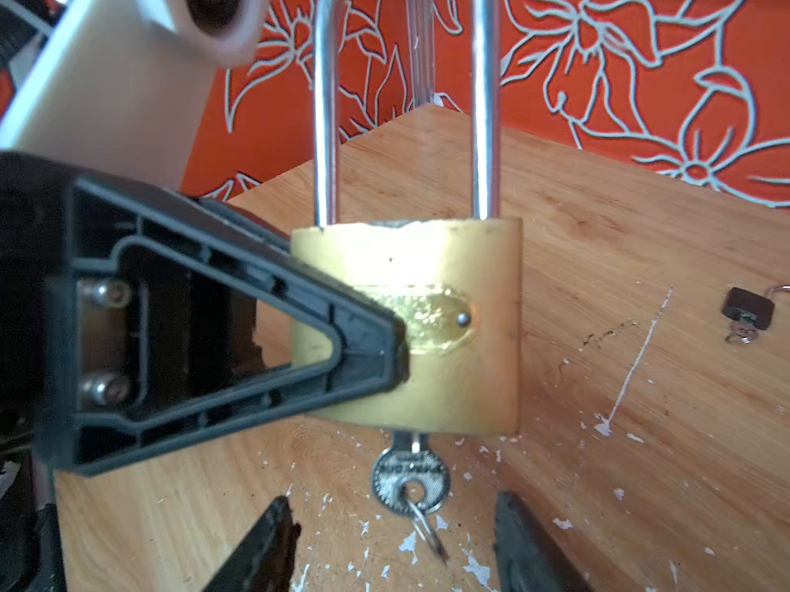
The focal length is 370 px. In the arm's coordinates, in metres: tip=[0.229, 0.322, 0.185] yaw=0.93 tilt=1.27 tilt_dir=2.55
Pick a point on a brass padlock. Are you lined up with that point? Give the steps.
Brass padlock: at (456, 350)
Going straight down, the gripper lands at: (391, 510)
Offset right in the image ~ 0.019 m
Offset up in the image ~ 0.019 m
Image right, in the arm's axes = (cos(yaw), sin(yaw)) = (cos(0.93), sin(0.93)) = (0.598, 0.802)
Image up, in the arm's axes = (-sin(yaw), cos(yaw)) = (-0.802, 0.598)
Move = offset right * image right + offset up * image up = 0.019 * (0.598, 0.802) + 0.019 * (-0.802, 0.598) = (-0.004, 0.027) m
Target = tip + move = (0.229, 0.322) + (-0.004, 0.027) = (0.225, 0.349) m
Length of the move = sqrt((-0.004)**2 + 0.027**2) = 0.027 m
Lined up (within 0.02 m)? 0.027 >= 0.02, so no
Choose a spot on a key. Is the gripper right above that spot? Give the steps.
Key: at (412, 479)
Going straight down, the gripper lands at: (391, 510)
Offset right in the image ~ 0.006 m
Offset up in the image ~ 0.006 m
Image right, in the arm's axes = (cos(yaw), sin(yaw)) = (cos(0.93), sin(0.93)) = (0.598, 0.802)
Image up, in the arm's axes = (-sin(yaw), cos(yaw)) = (-0.802, 0.598)
Move = offset right * image right + offset up * image up = 0.006 * (0.598, 0.802) + 0.006 * (-0.802, 0.598) = (-0.001, 0.008) m
Target = tip + move = (0.229, 0.322) + (-0.001, 0.008) = (0.228, 0.330) m
Length of the move = sqrt((-0.001)**2 + 0.008**2) = 0.008 m
Lined up (within 0.02 m)? 0.008 < 0.02, so yes
